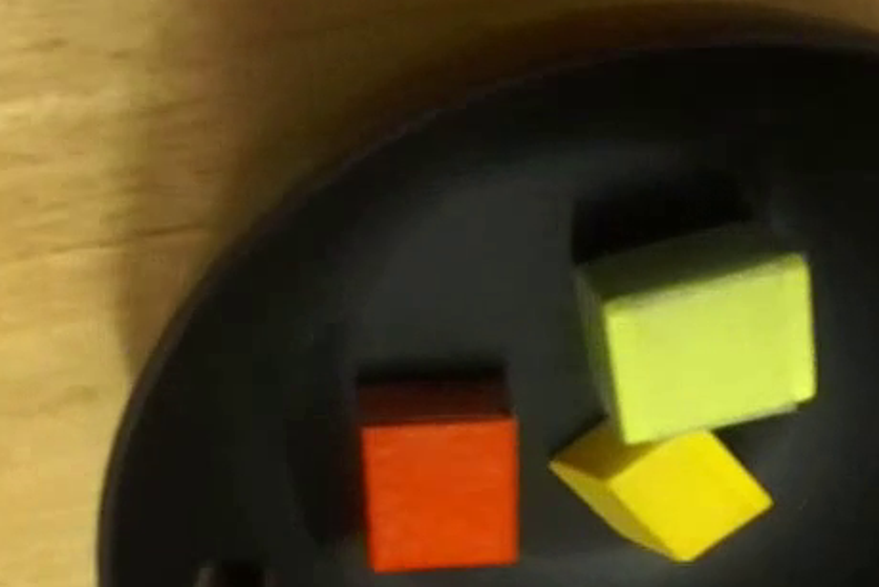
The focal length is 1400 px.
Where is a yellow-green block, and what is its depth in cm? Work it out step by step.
Location: (698, 303)
Edges: (590, 356), (811, 306)
Size in pixels = √((811 − 590)² + (356 − 306)²) = 227 px
Physical size ≈ 3.7 cm
Depth = focal length × physical size ÷ size in pixels = 1400 × 3.7 ÷ 227 = 22.8 cm
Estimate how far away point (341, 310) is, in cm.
25.1
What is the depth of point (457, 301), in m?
0.254
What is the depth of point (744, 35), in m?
0.167
